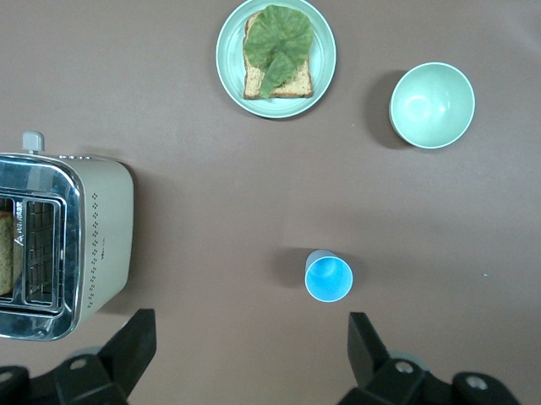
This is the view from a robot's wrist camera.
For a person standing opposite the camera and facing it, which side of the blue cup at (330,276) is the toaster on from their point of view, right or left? right
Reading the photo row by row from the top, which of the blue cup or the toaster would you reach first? the toaster
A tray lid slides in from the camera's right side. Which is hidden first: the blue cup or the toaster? the blue cup
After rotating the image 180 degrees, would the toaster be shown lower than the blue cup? yes
